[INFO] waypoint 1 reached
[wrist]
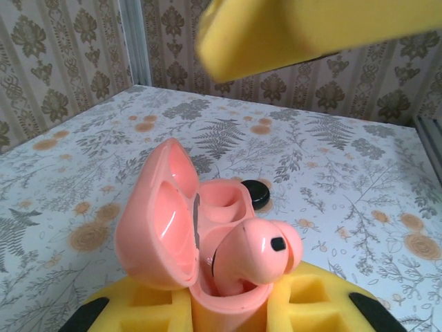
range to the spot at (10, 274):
28.2 centimeters
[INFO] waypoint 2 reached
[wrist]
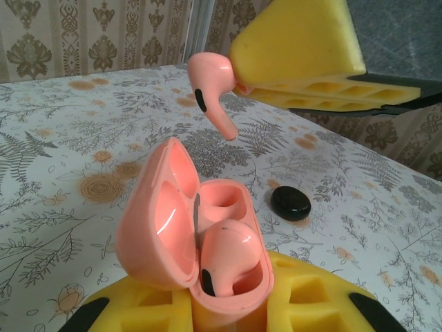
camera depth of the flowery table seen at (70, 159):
30.0 centimeters
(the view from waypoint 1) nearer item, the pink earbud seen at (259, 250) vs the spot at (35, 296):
the pink earbud seen at (259, 250)
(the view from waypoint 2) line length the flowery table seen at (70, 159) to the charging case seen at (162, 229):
28.9 centimeters
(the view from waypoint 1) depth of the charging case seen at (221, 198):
10.5 centimeters
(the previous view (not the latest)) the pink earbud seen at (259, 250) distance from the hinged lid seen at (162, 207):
2.5 centimeters
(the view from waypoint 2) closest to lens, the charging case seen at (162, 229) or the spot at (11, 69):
the charging case seen at (162, 229)
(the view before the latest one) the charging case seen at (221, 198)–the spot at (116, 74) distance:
74.3 centimeters
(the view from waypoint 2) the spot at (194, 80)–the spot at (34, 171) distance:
26.1 centimeters
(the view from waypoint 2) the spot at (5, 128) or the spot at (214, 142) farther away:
the spot at (214, 142)
